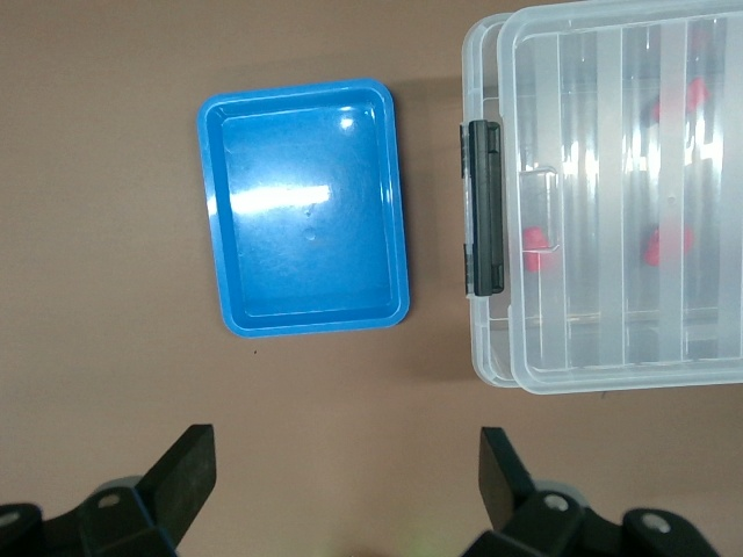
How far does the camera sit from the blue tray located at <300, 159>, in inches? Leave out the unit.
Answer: 24.6
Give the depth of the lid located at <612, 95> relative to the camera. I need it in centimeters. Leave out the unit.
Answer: 46.3
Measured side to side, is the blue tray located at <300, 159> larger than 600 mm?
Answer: Nope
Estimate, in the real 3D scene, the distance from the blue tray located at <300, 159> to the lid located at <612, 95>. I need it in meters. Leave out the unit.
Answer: 0.387
